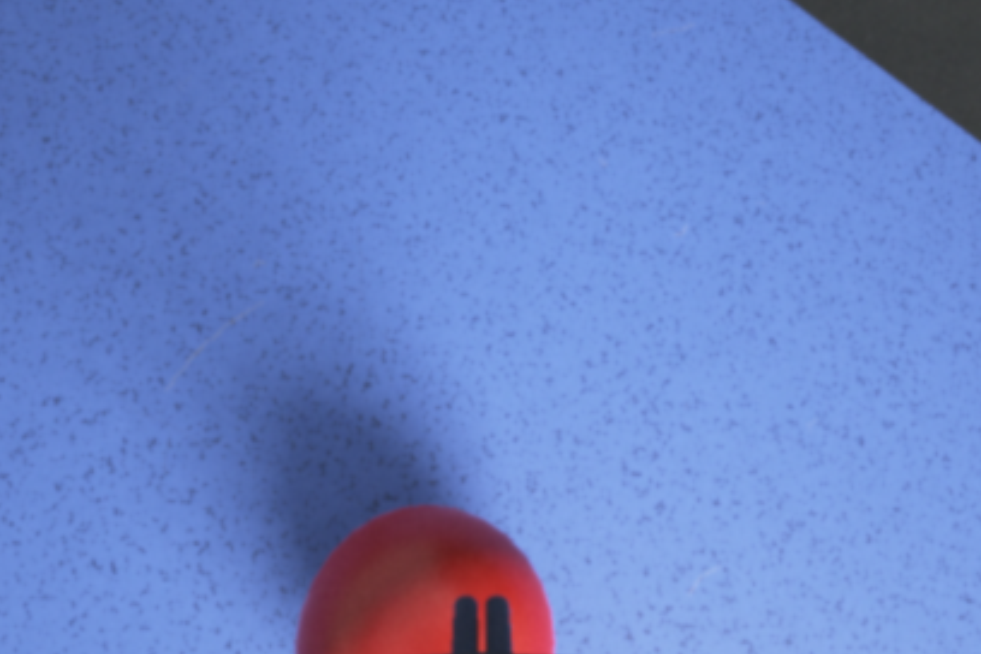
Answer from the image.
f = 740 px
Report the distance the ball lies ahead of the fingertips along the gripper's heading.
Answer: ~0.016 metres.
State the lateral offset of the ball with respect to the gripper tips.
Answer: 0.010 metres to the left.
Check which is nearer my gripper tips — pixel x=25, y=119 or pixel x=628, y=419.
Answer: Pixel x=628, y=419.
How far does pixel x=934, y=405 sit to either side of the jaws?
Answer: 0.104 metres to the right.
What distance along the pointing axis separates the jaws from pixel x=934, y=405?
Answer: ~0.078 metres.
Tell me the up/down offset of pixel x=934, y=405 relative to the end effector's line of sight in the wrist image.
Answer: 0.006 metres up.
